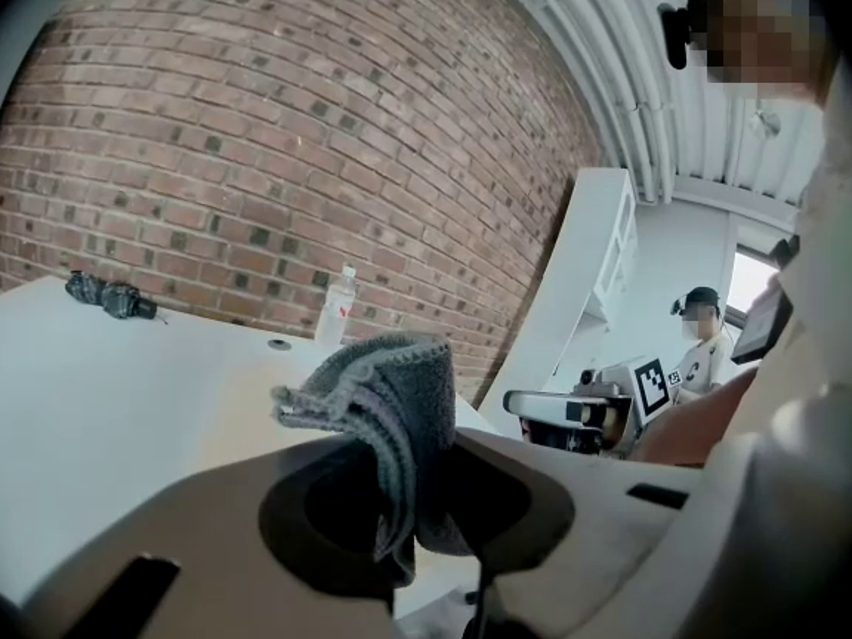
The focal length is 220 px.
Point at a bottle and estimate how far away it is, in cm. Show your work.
Location: (340, 296)
Edges: (325, 347), (348, 266)
Size in the image = √((348 - 325)² + (347 - 266)²) = 84 px
Physical size ≈ 21.8 cm
Depth = focal length · physical size / size in the image = 220 · 21.8 / 84 = 57.1 cm
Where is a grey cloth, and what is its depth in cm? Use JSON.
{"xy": [386, 389], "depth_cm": 6.9}
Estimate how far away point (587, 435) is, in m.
0.195
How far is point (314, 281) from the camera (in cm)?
57.5
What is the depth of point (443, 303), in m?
0.835
